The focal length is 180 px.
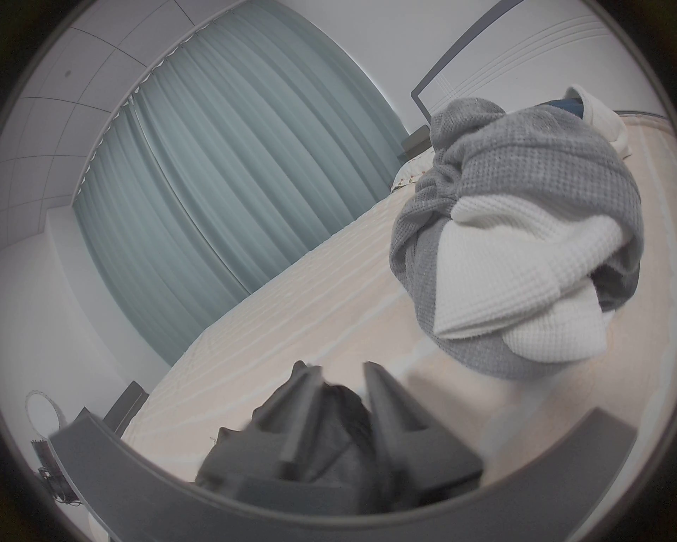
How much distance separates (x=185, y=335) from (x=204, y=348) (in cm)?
134.7

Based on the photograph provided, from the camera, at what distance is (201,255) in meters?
1.241

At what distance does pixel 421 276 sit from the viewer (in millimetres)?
124

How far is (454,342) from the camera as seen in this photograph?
90 mm

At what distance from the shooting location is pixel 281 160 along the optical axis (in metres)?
1.103

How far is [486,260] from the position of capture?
0.228 feet

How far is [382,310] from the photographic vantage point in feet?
0.632

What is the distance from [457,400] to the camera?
78 mm

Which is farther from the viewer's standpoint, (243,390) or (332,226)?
(332,226)

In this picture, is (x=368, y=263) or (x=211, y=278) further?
(x=211, y=278)

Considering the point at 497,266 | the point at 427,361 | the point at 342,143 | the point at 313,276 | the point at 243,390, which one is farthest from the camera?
the point at 342,143

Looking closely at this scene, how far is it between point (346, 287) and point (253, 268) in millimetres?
1190

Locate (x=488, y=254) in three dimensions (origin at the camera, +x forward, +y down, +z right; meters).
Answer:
(0.069, -0.007, 0.069)

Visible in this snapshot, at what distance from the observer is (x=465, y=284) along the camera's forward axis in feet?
0.246

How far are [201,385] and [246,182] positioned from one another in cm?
124.3

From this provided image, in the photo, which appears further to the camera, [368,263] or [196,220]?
[196,220]

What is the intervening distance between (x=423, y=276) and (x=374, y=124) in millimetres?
1471

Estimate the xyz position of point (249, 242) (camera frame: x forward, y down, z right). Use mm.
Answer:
(1247, -206, -646)

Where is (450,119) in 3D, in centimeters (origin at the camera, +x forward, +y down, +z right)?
(10.5, -12.1, 9.0)

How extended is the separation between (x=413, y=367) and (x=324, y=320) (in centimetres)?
15.4

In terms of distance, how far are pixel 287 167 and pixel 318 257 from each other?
821mm

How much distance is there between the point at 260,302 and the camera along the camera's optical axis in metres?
0.651

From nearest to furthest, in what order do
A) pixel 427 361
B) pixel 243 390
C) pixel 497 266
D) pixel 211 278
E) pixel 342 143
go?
pixel 497 266, pixel 427 361, pixel 243 390, pixel 342 143, pixel 211 278
